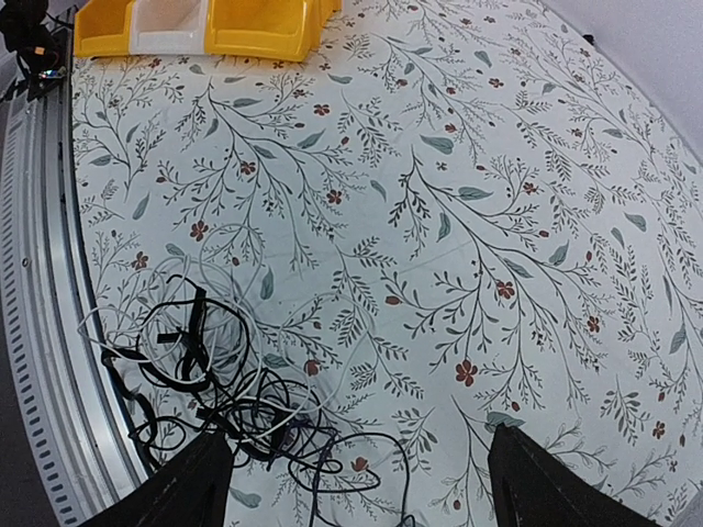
[request] Does pixel (x=385, y=283) appear closer to the camera than pixel (x=443, y=447) in this picture?
[reply] No
[request] Which is closer to where the photo was taken from, pixel (x=397, y=158) or pixel (x=546, y=329)?
[reply] Pixel (x=546, y=329)
[request] Give me the direct distance from pixel (x=464, y=194) to pixel (x=368, y=221).
[reply] 90 mm
[request] What depth does the camera see pixel (x=579, y=77) at?
[reply] 383 mm
[request] Say how far pixel (x=579, y=77) is from pixel (x=443, y=447).
[reply] 458 mm
[request] How far is pixel (x=397, y=158) from pixel (x=385, y=283)?
[reply] 120 mm
